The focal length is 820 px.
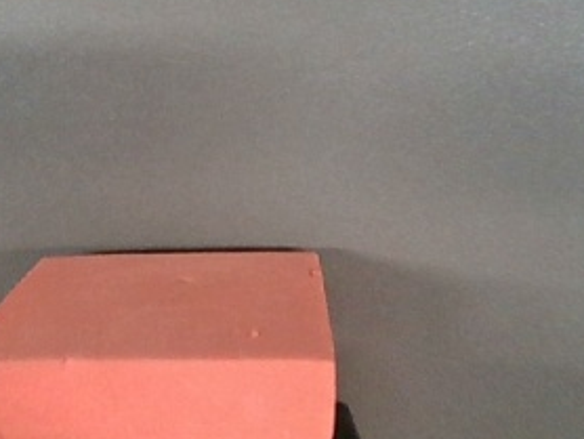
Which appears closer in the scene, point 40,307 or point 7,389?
point 7,389

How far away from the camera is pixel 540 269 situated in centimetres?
19.4

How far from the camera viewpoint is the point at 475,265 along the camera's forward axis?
0.19m

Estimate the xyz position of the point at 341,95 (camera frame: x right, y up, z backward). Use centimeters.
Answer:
(1.1, 2.8, -18.5)

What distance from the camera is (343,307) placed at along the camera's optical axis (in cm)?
19.6

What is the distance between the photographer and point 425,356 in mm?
199

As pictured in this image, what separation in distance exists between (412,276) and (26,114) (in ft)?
0.32

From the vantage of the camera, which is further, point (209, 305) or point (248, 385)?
point (209, 305)

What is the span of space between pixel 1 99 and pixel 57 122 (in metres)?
0.01

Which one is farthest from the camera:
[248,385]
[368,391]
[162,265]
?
[368,391]

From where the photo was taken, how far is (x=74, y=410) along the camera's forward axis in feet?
0.41

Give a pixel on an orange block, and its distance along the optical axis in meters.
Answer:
(146, 421), 0.127 meters

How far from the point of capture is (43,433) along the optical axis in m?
0.13

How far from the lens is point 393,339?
19.8 centimetres

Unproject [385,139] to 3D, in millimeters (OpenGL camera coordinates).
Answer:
(21, 18, -187)

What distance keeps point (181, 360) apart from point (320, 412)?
0.02 meters

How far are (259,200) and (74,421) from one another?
78 millimetres

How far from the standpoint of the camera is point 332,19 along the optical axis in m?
0.18
